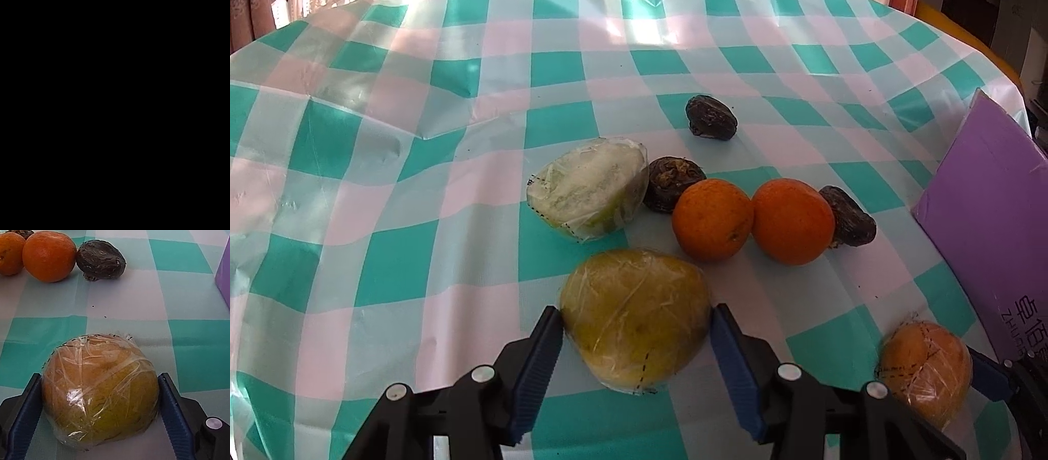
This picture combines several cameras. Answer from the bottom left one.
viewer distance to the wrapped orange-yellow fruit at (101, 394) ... 91 millimetres
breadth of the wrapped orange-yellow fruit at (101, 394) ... 55 millimetres
